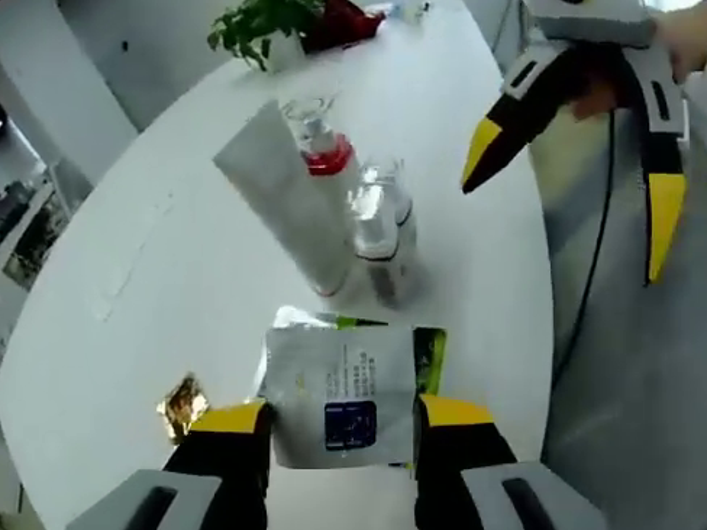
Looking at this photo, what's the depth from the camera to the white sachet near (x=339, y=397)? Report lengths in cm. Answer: The depth is 11.7 cm.
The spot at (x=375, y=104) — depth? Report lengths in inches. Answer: It's roughly 19.6 in from the lens.
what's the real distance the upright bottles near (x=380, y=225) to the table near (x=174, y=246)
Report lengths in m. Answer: Approximately 0.362 m.
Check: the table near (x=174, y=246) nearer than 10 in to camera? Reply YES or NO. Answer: NO
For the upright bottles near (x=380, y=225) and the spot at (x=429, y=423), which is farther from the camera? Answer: That's the upright bottles near (x=380, y=225).
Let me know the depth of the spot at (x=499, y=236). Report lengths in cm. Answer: About 28.8 cm from the camera.
